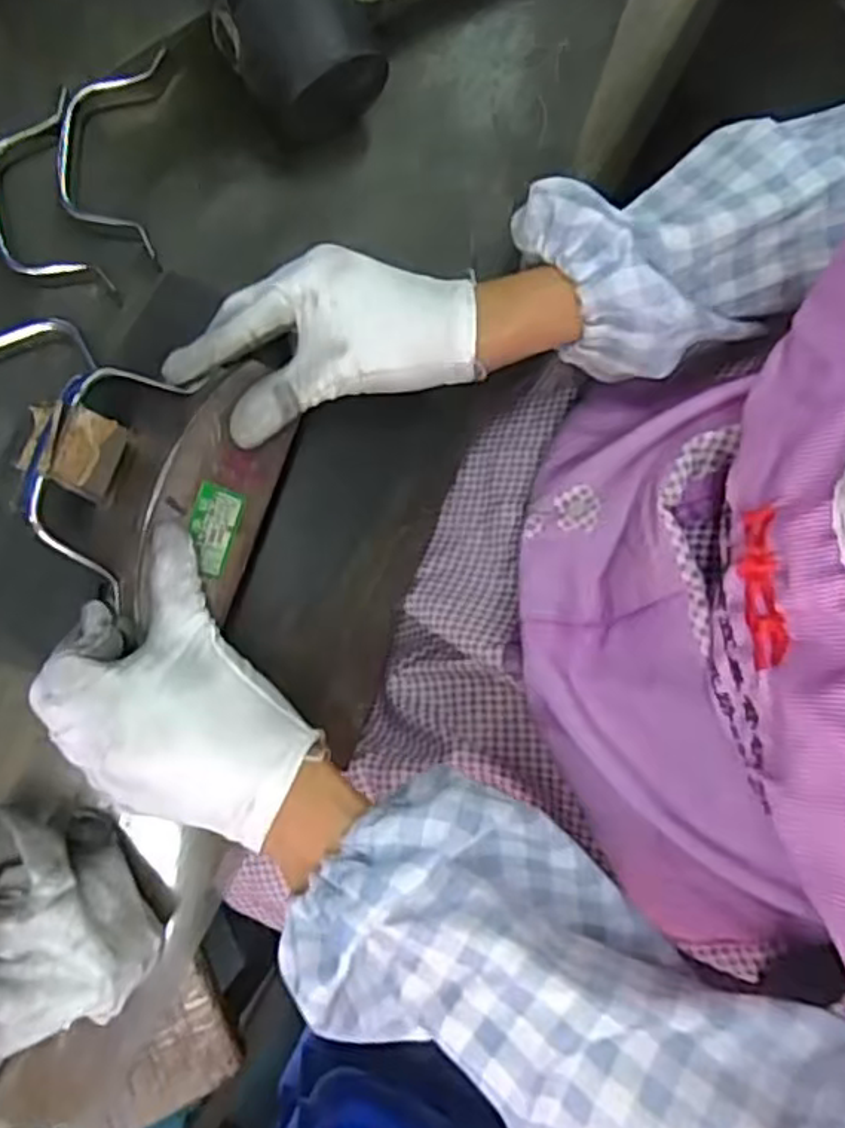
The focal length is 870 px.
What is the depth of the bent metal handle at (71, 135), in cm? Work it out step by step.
Endpoints: (165, 46), (155, 268)
Real size ≈ 12.3 cm
Apparent size = sqrt((165 - 155)^2 + (268 - 46)^2) = 222 px
Depth = focal length * real size / apparent size = 870 * 12.3 / 222 = 48.2 cm
